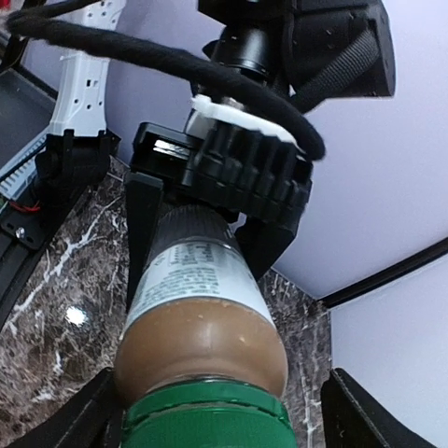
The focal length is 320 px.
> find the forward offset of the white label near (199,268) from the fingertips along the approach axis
1.4 centimetres
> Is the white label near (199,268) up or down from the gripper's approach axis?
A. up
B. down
A
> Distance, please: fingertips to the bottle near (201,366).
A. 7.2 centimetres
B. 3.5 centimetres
B
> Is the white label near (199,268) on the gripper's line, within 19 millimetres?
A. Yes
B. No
B
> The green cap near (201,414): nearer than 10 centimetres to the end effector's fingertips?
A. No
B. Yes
B
